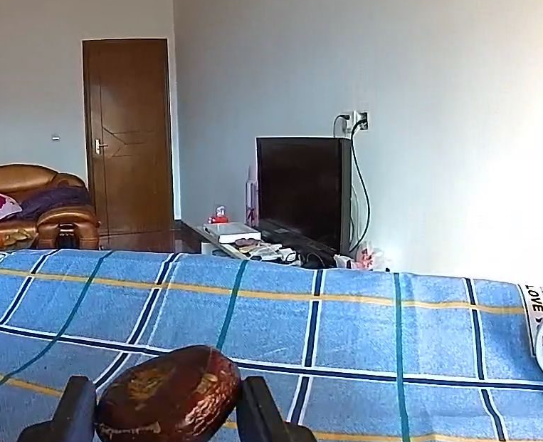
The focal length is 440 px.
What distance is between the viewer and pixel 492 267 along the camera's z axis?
1.20 metres

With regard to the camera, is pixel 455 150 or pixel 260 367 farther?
pixel 455 150

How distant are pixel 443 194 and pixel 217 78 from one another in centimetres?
235.4

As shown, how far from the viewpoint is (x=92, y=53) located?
13.023ft

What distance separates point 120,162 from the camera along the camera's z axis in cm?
427.2

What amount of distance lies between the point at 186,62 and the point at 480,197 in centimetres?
345.3

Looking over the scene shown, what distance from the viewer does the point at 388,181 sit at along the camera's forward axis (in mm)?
1635

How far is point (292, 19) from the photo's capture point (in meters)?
2.14

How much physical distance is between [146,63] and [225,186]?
6.294ft

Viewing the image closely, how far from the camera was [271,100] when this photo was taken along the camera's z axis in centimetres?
246.4

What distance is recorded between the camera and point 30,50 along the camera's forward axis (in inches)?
143.91

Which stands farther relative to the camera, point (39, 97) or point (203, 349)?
point (39, 97)

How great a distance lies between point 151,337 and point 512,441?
313mm

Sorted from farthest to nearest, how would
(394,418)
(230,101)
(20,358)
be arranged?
(230,101)
(20,358)
(394,418)

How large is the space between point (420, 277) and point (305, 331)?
134 millimetres

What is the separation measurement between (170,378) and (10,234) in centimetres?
313.2

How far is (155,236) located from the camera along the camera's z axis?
4328mm

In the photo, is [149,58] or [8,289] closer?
[8,289]

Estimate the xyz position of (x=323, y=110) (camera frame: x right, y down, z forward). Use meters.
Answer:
(0.256, -0.509, 1.995)

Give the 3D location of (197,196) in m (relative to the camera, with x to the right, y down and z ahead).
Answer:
(-0.684, -0.231, 4.047)

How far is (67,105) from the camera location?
391.5 cm

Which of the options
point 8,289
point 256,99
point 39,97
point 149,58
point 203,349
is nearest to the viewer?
point 203,349

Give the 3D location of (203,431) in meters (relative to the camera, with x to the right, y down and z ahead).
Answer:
(-0.016, 0.053, 0.101)
